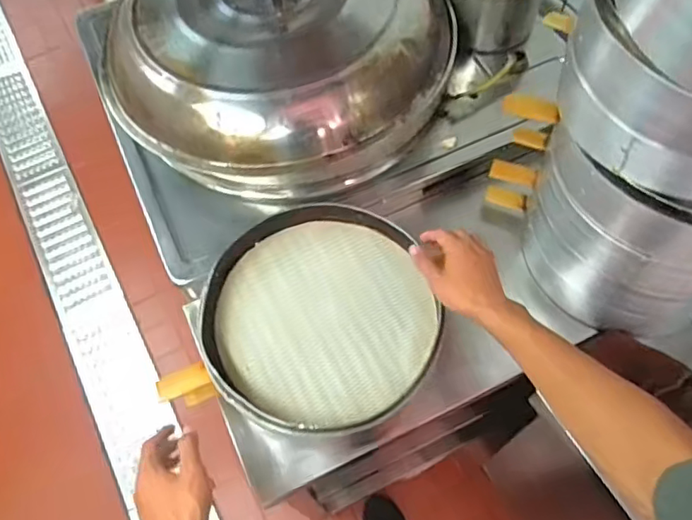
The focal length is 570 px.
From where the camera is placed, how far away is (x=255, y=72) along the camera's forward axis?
810 mm

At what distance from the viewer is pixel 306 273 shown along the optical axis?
0.72 metres

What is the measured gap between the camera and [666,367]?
724mm

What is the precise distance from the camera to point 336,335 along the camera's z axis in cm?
68.5

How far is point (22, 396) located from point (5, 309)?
0.989 feet

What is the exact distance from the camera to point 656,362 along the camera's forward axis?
0.73 meters

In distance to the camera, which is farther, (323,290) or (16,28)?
(16,28)

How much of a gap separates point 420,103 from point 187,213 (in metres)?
0.38

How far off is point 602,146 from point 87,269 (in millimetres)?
1609

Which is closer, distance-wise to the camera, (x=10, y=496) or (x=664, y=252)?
(x=664, y=252)

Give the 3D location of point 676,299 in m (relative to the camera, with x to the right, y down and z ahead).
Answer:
(0.399, 0.048, 0.682)

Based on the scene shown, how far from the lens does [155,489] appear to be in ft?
1.73

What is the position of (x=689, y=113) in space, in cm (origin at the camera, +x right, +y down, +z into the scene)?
(28.8, -12.3, 47.3)

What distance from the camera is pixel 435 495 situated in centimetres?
138.2

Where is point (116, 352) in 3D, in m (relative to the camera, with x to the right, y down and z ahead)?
(-0.662, 0.268, 1.632)

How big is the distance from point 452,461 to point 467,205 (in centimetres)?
73.8

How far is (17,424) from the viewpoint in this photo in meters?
1.60

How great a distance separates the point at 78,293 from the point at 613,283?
1.53 meters

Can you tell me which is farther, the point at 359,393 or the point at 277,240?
the point at 277,240

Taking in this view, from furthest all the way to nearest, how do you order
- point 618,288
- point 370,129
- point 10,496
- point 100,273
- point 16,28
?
point 16,28 → point 100,273 → point 10,496 → point 370,129 → point 618,288

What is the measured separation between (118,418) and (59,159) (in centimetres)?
94.6

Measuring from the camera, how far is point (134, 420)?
155.1 centimetres

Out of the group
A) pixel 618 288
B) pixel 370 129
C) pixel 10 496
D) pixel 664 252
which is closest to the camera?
pixel 664 252
